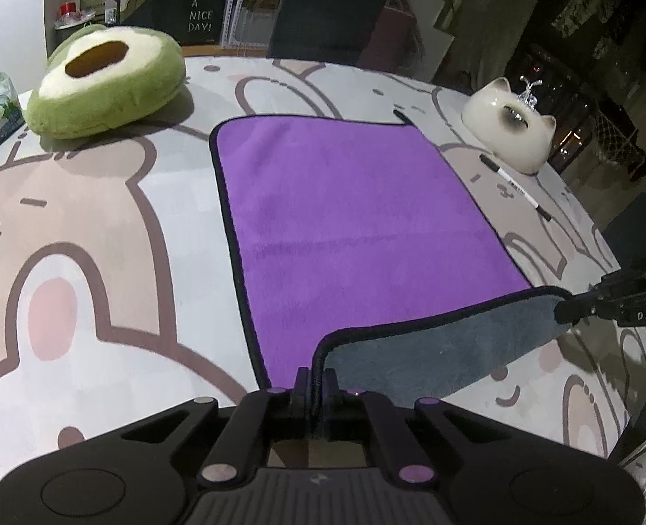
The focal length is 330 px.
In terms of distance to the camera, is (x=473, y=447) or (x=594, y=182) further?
(x=594, y=182)

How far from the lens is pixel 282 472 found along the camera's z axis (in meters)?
0.057

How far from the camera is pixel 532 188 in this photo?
485 mm

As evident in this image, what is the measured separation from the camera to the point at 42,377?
146 mm

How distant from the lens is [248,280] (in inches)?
8.83

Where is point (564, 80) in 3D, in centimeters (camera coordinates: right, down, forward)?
(204.6, -163.3, 198.4)

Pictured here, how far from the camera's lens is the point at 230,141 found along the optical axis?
1.012ft

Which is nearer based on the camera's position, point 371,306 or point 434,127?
point 371,306

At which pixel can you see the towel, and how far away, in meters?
(354, 222), 0.287 meters

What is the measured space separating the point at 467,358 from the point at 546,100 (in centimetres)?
312.5

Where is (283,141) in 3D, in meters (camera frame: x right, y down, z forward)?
(-0.040, -0.126, 0.328)

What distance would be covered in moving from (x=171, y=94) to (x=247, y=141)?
95 mm

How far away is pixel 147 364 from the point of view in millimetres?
177

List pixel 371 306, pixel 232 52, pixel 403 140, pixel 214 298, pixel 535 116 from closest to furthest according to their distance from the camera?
pixel 214 298
pixel 371 306
pixel 403 140
pixel 535 116
pixel 232 52

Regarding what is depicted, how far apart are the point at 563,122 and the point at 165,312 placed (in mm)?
3218

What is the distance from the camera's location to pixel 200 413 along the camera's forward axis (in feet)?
0.272

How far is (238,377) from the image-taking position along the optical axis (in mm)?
190

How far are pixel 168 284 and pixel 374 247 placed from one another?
16.5 centimetres
